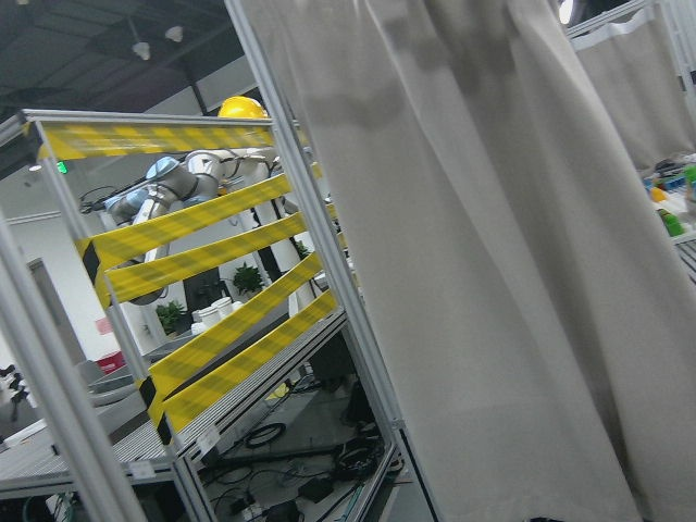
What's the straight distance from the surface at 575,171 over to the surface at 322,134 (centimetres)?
43.4 centimetres
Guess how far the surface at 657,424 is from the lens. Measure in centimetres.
77.5 centimetres
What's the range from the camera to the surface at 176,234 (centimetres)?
157.2 centimetres
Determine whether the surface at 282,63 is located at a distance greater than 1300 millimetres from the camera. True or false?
false
